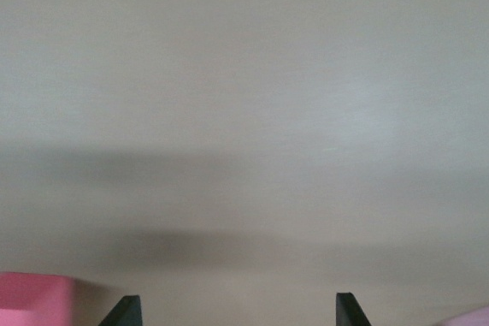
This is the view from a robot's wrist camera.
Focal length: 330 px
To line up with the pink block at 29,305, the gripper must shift left.
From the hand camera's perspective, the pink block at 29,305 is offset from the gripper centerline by 0.05 m down.
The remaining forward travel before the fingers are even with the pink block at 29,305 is 0.08 m.
